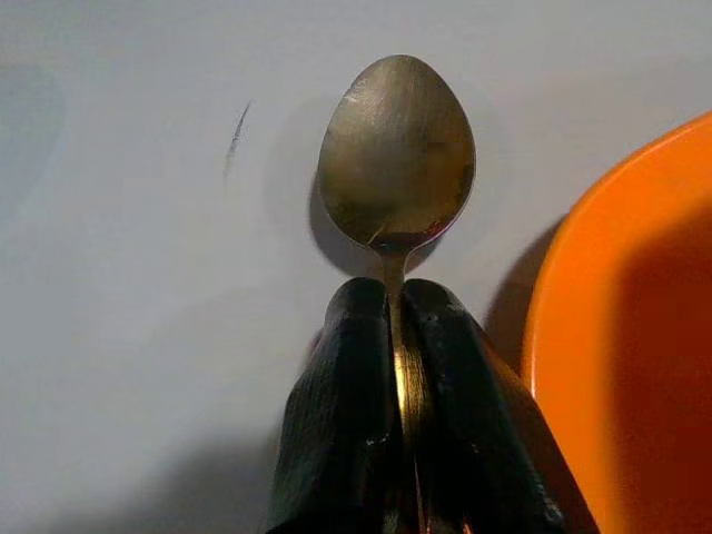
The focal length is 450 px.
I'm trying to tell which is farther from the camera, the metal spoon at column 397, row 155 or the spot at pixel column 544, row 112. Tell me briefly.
The spot at pixel column 544, row 112 is farther.
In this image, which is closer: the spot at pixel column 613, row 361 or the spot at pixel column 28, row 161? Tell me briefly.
That would be the spot at pixel column 613, row 361.
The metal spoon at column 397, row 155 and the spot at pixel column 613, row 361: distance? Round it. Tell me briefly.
Approximately 7 cm.
